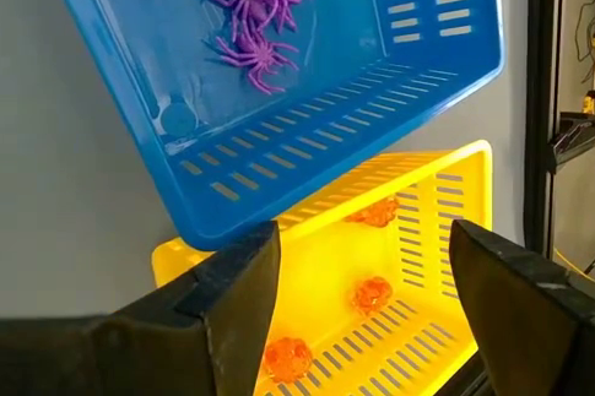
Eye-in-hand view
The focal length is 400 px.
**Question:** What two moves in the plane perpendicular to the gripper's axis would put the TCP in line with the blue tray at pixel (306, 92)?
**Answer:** left by 20 mm, up by 29 mm

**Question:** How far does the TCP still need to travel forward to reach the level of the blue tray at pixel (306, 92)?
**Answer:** about 81 mm

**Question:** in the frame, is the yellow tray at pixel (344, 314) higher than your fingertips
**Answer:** no

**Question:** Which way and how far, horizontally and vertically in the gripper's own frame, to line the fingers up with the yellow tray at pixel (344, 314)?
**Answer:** left by 1 mm, down by 91 mm

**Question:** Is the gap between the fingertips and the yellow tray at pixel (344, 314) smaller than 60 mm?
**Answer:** no

